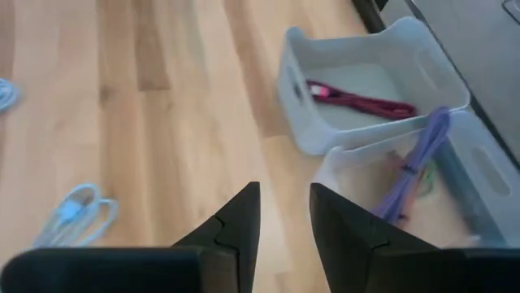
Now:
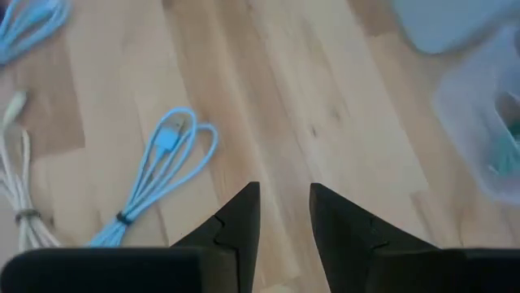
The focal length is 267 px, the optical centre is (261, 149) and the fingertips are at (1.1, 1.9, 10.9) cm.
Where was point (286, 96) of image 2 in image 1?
[183, 178]
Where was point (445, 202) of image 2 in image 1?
[303, 281]
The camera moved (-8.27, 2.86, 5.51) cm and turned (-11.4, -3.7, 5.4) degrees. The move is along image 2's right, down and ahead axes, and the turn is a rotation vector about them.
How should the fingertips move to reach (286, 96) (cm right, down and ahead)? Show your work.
Match in image 1: (183, 178)
Lens distortion: small
Corrected for the turn = (183, 178) rotated by (11.4, 3.7, -5.4) degrees = (202, 131)
Disparity in x = 202 - 286 = -84 px
Pixels from centre = 202 - 261 = -59 px
Depth = (focal length * move right - pixels from centre * move ahead) / disparity = (267 * (-8.27) - (-59) * 5.51) / (-84) = (-2208.09 - (-325.09)) / (-84) = -1883 / (-84) = 22.4 cm
Right of the camera = (x - centre x) * depth / focal length = (286 - 261) * 22.4 / 267 = 2.1 cm
Down from the camera = (y - centre y) * depth / focal length = (96 - 149) * 22.4 / 267 = -4.4 cm
From the fingertips = (right, down, depth) - fingertips = (2.1, -4.4, 22.4) - (1.1, 1.9, 10.9) = (1.0, -6.3, 11.5) cm
Between the fingers? no
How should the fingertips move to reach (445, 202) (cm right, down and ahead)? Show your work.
Match in image 1: (303, 281)
Lens distortion: small
Corrected for the turn = (303, 281) rotated by (11.4, 3.7, -5.4) degrees = (326, 216)
Disparity in x = 326 - 445 = -119 px
Pixels from centre = 326 - 261 = 65 px
Depth = (focal length * move right - pixels from centre * move ahead) / disparity = (267 * (-8.27) - 65 * 5.51) / (-119) = (-2208.09 - 358.15) / (-119) = -2566.24 / (-119) = 21.6 cm
Right of the camera = (x - centre x) * depth / focal length = (445 - 261) * 21.6 / 267 = 14.9 cm
Down from the camera = (y - centre y) * depth / focal length = (202 - 149) * 21.6 / 267 = 4.3 cm
From the fingertips = (right, down, depth) - fingertips = (14.9, 4.3, 21.6) - (1.1, 1.9, 10.9) = (13.8, 2.4, 10.7) cm
Between the fingers? no
